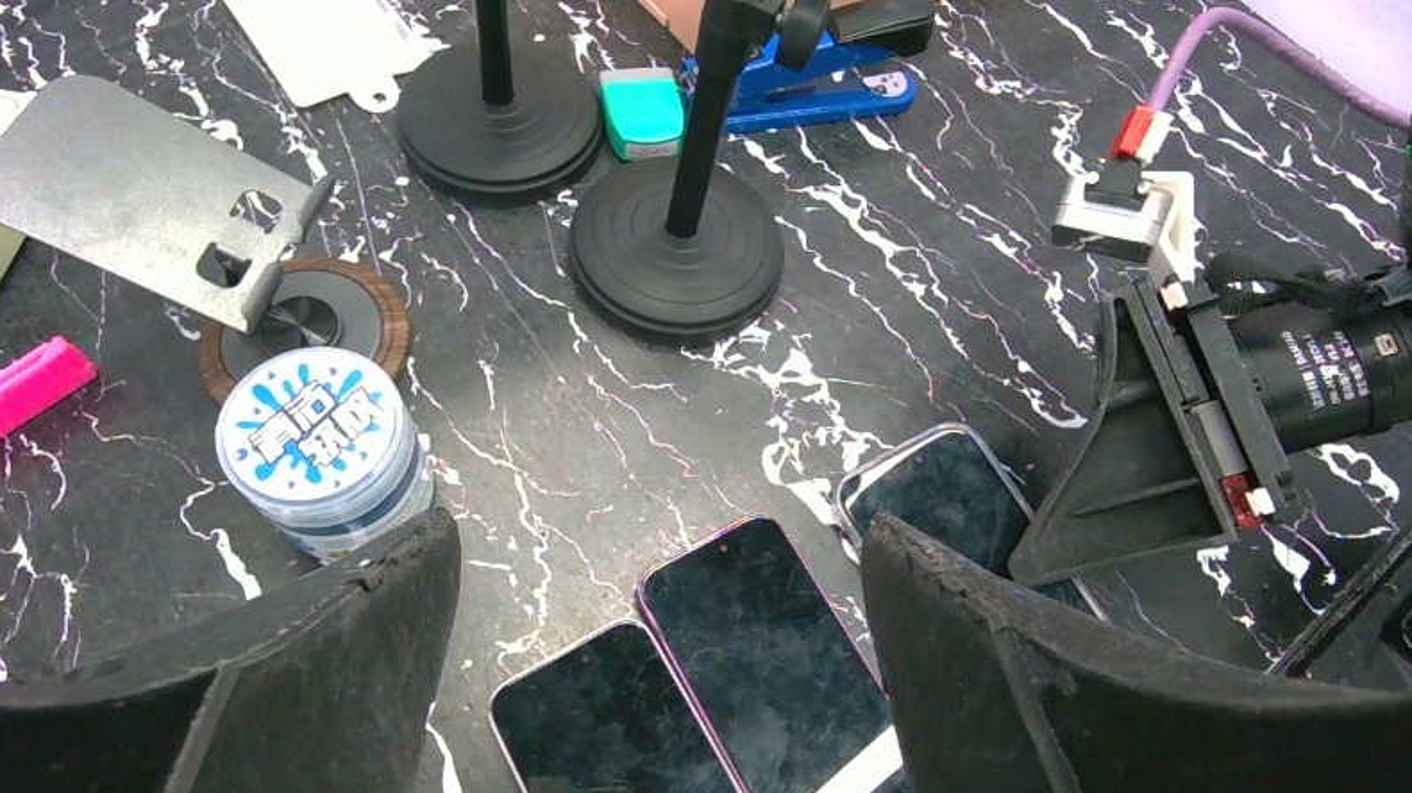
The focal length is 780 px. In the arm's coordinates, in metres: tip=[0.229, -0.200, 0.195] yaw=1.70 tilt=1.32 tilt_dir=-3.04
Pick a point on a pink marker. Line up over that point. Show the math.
Pink marker: at (50, 374)
Where the gripper would land: (609, 669)
Offset right in the image ≈ -0.242 m
Offset up in the image ≈ 0.113 m
Image right, in the arm's axes = (cos(yaw), sin(yaw)) = (cos(1.70), sin(1.70)) = (-0.129, 0.992)
Image up, in the arm's axes = (-sin(yaw), cos(yaw)) = (-0.992, -0.129)
Move = offset right · image right + offset up · image up = -0.242 · (-0.129, 0.992) + 0.113 · (-0.992, -0.129) = (-0.081, -0.255) m
Target = tip + move = (0.229, -0.200) + (-0.081, -0.255) = (0.148, -0.455) m
Length of the move = √((-0.081)² + (-0.255)²) = 0.268 m
Lined up before the move (within 0.02 m)? 0.268 ≥ 0.02, so no
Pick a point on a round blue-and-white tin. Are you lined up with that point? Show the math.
Round blue-and-white tin: at (319, 447)
Where the gripper would land: (609, 669)
Offset right in the image ≈ -0.108 m
Offset up in the image ≈ 0.063 m
Image right, in the arm's axes = (cos(yaw), sin(yaw)) = (cos(1.70), sin(1.70)) = (-0.129, 0.992)
Image up, in the arm's axes = (-sin(yaw), cos(yaw)) = (-0.992, -0.129)
Move = offset right · image right + offset up · image up = -0.108 · (-0.129, 0.992) + 0.063 · (-0.992, -0.129) = (-0.049, -0.115) m
Target = tip + move = (0.229, -0.200) + (-0.049, -0.115) = (0.180, -0.315) m
Length of the move = √((-0.049)² + (-0.115)²) = 0.125 m
Lined up (within 0.02 m)? 0.125 ≥ 0.02, so no
